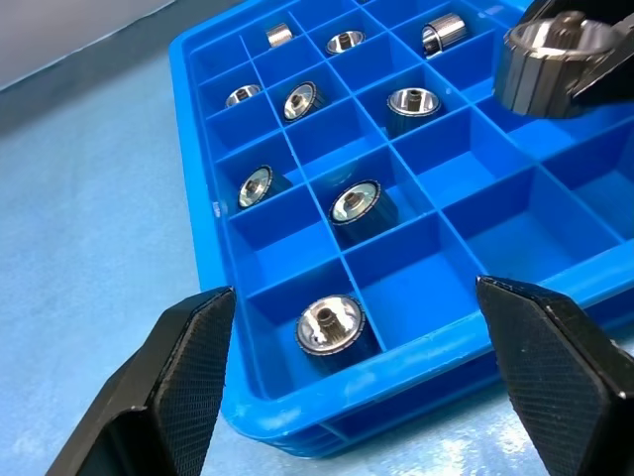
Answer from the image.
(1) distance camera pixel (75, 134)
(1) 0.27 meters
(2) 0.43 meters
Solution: (2) 0.43 meters
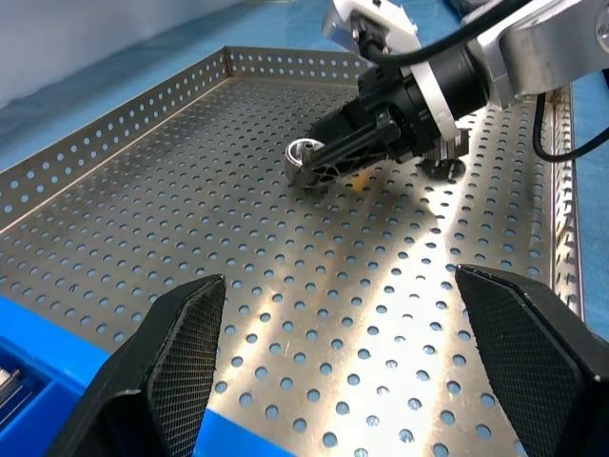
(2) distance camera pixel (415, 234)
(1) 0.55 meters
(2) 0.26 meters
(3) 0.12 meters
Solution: (2) 0.26 meters
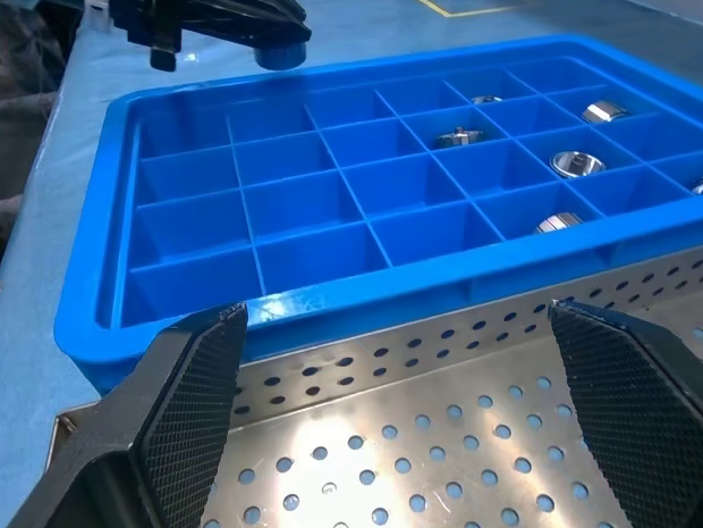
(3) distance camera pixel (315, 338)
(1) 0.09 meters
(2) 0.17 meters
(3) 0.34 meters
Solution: (2) 0.17 meters
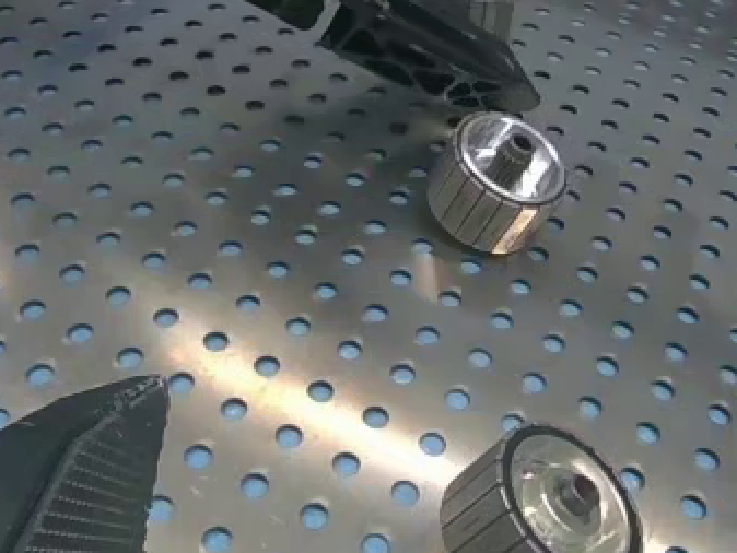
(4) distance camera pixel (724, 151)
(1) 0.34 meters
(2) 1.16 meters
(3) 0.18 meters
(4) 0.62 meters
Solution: (1) 0.34 meters
